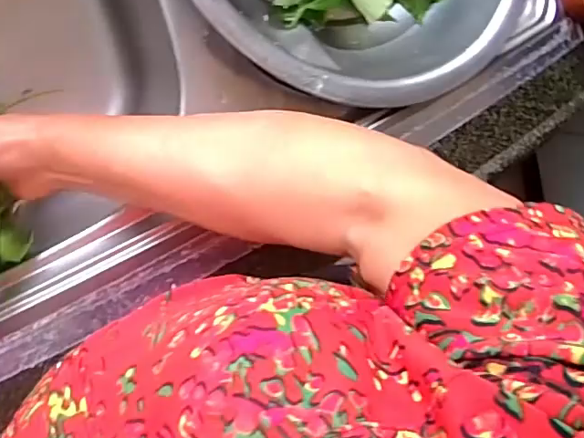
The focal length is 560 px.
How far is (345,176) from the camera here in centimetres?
26.7

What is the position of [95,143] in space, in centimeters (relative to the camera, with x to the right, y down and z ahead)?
(-10.6, -4.0, 28.9)

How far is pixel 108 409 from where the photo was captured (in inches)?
7.88

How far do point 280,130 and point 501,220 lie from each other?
0.381 feet

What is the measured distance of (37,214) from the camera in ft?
1.522

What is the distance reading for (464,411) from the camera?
151mm

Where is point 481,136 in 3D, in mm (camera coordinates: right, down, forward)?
(164, -66, 457)

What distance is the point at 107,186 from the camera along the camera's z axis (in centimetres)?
30.3

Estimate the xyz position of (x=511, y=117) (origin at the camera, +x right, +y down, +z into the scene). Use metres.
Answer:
(0.199, -0.084, 0.469)

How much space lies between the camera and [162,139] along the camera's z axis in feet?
0.930

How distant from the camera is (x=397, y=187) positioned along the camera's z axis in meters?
0.263

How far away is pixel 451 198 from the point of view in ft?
0.863

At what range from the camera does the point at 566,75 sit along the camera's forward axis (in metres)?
0.494
